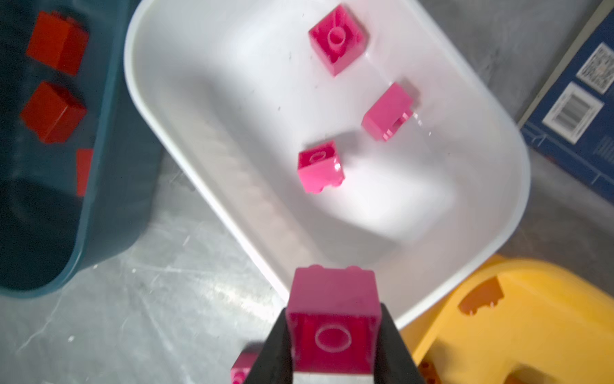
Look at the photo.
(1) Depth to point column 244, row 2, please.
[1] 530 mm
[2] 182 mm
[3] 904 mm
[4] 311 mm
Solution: [2] 182 mm
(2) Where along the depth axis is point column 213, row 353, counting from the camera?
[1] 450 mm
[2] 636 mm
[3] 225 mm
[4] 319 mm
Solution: [3] 225 mm
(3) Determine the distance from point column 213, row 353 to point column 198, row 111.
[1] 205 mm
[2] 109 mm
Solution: [1] 205 mm
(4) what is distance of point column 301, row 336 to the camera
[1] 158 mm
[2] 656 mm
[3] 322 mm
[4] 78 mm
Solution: [4] 78 mm
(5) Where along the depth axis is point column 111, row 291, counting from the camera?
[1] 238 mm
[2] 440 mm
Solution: [1] 238 mm
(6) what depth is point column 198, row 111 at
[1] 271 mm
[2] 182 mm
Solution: [2] 182 mm
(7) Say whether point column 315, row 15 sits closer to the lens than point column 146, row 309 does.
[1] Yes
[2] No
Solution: [1] Yes
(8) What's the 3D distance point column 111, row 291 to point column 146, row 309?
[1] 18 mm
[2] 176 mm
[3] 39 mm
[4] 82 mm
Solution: [3] 39 mm
